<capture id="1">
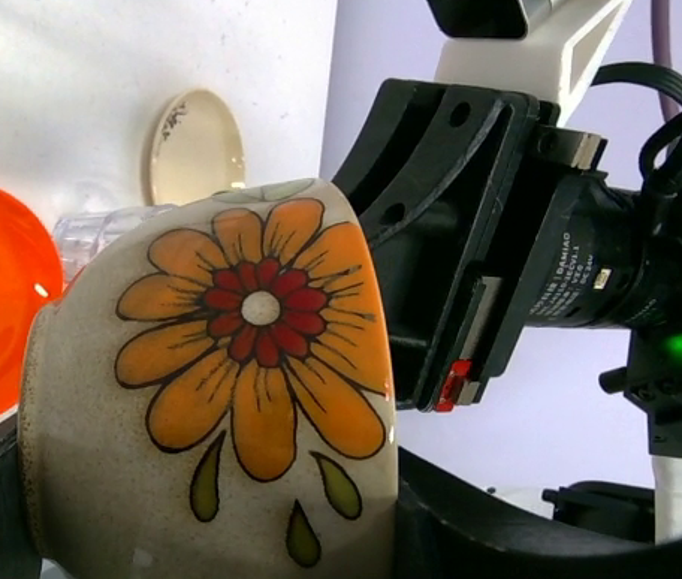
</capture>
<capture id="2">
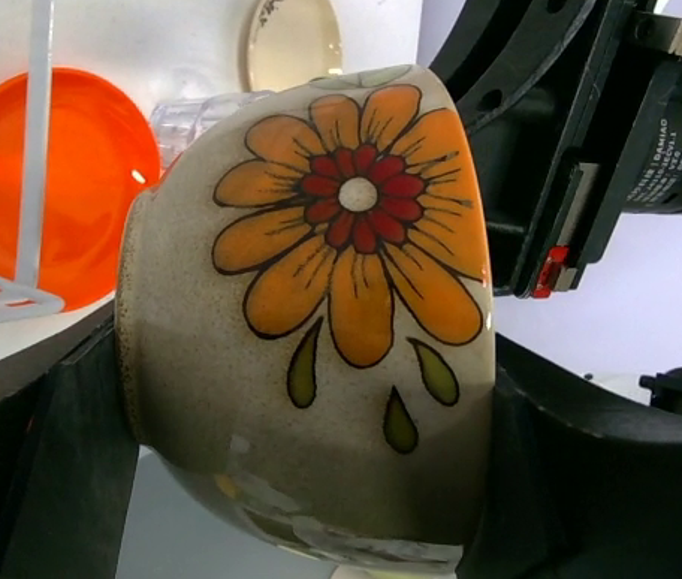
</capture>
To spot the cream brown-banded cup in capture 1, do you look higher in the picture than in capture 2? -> no
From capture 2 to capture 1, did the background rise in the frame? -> no
